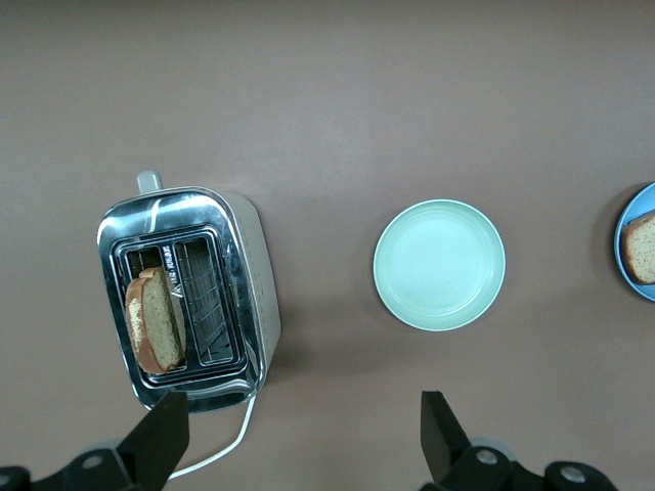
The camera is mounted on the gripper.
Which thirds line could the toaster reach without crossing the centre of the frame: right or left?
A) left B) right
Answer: A
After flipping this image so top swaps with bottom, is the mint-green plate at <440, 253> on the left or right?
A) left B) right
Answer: B
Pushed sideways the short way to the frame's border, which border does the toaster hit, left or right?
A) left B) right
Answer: A
